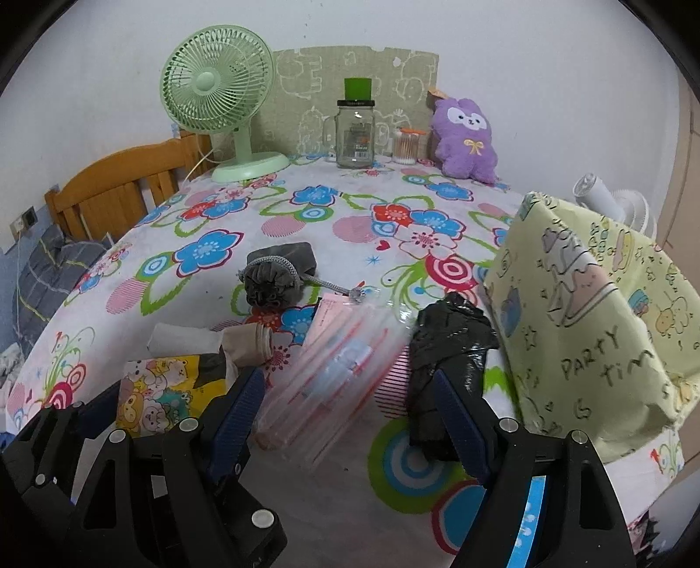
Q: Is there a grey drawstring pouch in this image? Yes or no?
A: Yes.
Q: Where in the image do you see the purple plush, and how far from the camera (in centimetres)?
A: [466, 137], 43 cm
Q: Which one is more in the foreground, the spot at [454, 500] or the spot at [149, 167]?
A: spot at [454, 500]
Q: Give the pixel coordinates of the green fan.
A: [218, 96]
